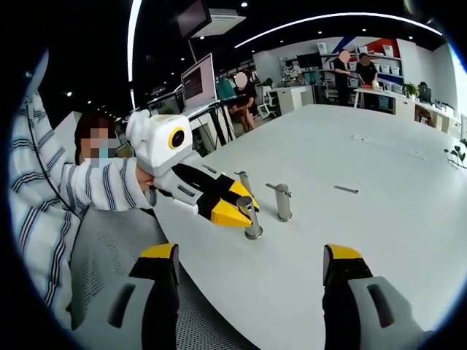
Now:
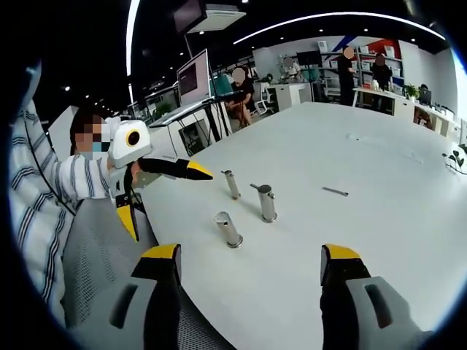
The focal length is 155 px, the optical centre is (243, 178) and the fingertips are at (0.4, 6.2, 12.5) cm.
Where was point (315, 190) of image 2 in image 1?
[326, 189]
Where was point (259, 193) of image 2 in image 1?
[275, 192]
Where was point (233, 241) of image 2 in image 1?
[253, 232]
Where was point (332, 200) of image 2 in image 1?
[342, 198]
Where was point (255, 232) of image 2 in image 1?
[271, 229]
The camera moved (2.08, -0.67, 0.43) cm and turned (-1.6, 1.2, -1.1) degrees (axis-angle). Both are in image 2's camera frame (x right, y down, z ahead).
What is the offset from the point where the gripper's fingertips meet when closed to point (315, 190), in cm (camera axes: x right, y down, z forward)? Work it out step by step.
Match in image 1: (326, 189)
Lens distortion: small
With the camera's turn undone = (326, 189) rotated by (1.6, -1.2, 1.1) degrees = (322, 186)
Shift in x = 322 - 315 = 7 px, too small to triangulate
Estimated depth ≈ 27.7 cm
Right of the camera ≈ 13.9 cm
Down from the camera ≈ 2.4 cm
Offset = (right, down, depth) - fingertips = (13.9, 2.4, 27.7) - (0.4, 6.2, 12.5) = (13.5, -3.8, 15.2) cm
Between the fingers? no
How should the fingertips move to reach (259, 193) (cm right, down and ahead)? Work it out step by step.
Match in image 1: (275, 192)
Lens distortion: too large to triangulate
Estimated depth ≈ 21.8 cm
Right of the camera = (x - centre x) × depth / focal length = (259 - 243) × 21.8 / 155 = 2.3 cm
Down from the camera = (y - centre y) × depth / focal length = (193 - 178) × 21.8 / 155 = 2.1 cm
Offset = (right, down, depth) - fingertips = (2.3, 2.1, 21.8) - (0.4, 6.2, 12.5) = (1.9, -4.1, 9.3) cm
Between the fingers? no
